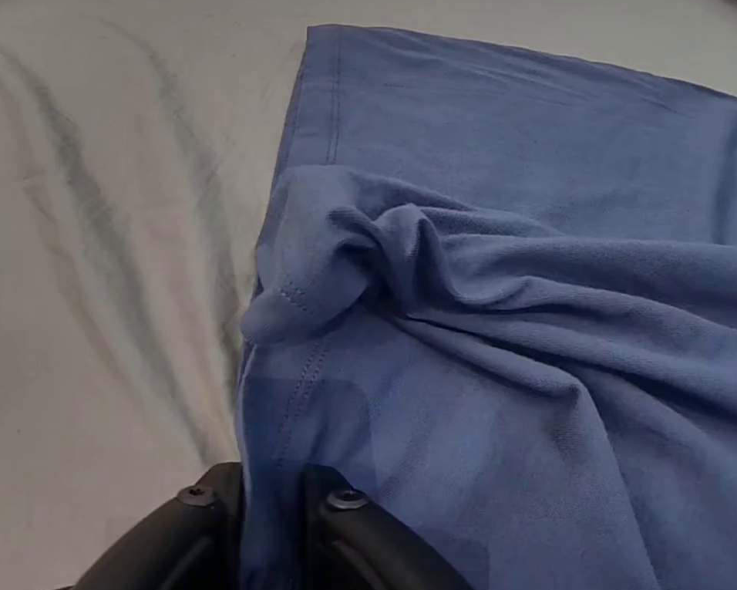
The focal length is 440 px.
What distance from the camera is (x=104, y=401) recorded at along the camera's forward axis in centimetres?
11.2

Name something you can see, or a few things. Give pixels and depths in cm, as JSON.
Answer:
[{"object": "shirt", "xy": [586, 323], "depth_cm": 13.5}]

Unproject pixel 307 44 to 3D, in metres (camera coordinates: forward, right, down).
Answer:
(0.235, -0.031, -0.151)

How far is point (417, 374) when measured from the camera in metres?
0.127

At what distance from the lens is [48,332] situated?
122 mm

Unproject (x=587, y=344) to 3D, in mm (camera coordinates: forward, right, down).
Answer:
(127, 69, 15)

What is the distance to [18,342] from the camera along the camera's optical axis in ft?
0.388

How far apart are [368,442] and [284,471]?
0.95 inches

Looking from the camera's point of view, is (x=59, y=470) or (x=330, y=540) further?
(x=59, y=470)

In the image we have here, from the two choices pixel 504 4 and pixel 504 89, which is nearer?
pixel 504 89

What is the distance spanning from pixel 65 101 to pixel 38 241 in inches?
4.90

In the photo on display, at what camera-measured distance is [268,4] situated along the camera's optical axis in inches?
11.38

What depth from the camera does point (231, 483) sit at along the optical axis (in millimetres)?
93

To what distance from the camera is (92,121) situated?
192 mm

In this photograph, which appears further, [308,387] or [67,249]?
[67,249]

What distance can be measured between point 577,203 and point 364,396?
4.72 inches

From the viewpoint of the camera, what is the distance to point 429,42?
0.242 m

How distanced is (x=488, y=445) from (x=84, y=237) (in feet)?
0.526
